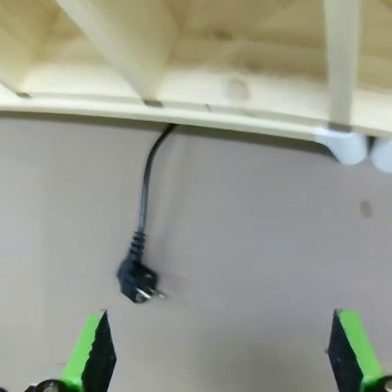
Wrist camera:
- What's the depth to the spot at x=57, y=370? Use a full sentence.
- The spot at x=57, y=370 sits 40.6 cm from the camera.
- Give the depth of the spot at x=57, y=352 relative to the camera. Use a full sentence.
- From the viewpoint of this photo, the spot at x=57, y=352 is 41.2 cm away.
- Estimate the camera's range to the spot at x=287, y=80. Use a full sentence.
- Along the camera's viewing axis, the spot at x=287, y=80 is 34.7 cm out.
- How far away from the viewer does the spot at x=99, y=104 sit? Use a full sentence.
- The range from the camera to the spot at x=99, y=104 is 42.7 cm.
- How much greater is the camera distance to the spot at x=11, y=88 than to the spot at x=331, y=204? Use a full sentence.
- The difference in camera distance, the spot at x=11, y=88 minus the spot at x=331, y=204, is 7.7 cm.
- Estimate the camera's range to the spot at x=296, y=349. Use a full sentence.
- Seen from the camera, the spot at x=296, y=349 lies at a depth of 34.0 cm.
